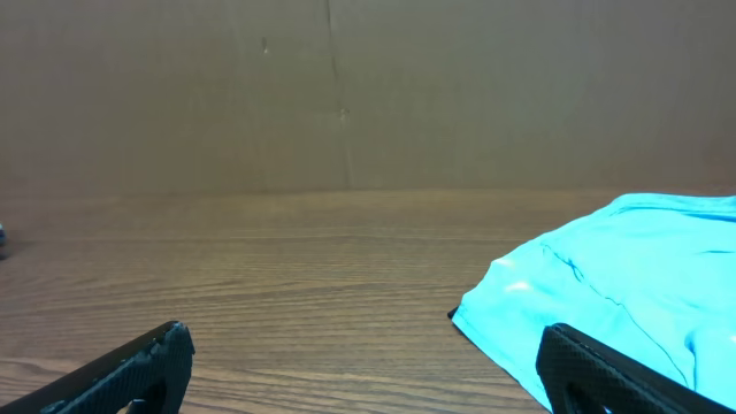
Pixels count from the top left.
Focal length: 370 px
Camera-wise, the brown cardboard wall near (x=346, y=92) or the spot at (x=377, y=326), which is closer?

The spot at (x=377, y=326).

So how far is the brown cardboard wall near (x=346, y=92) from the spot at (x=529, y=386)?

Just about 44.9 centimetres.

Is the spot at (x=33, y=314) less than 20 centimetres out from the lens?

No

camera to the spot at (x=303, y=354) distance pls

Its depth is about 32.5 centimetres.

